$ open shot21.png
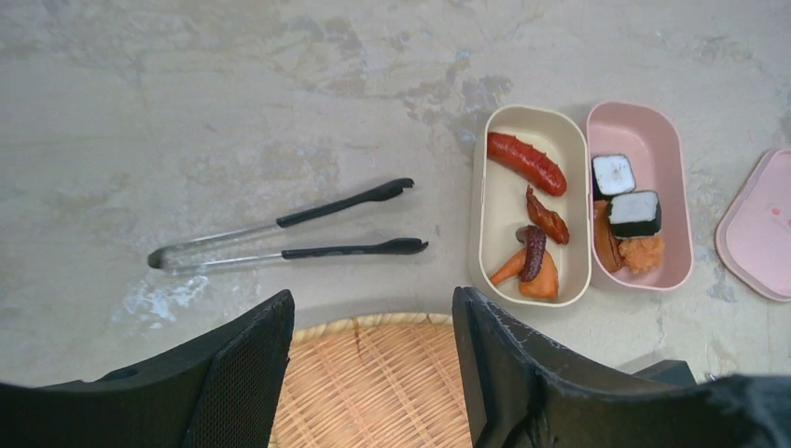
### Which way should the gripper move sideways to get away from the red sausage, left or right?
left

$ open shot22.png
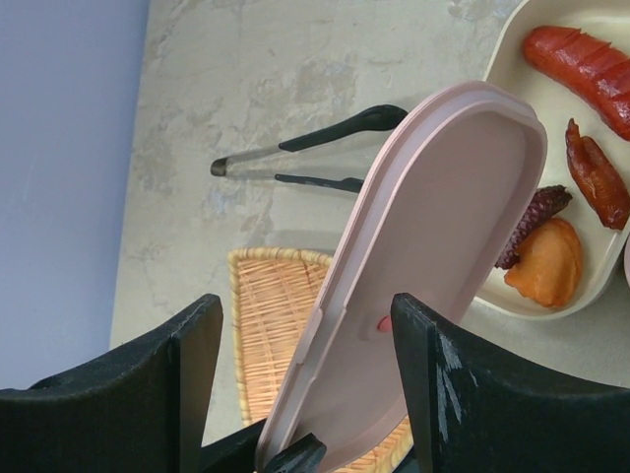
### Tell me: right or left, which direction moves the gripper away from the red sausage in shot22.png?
left

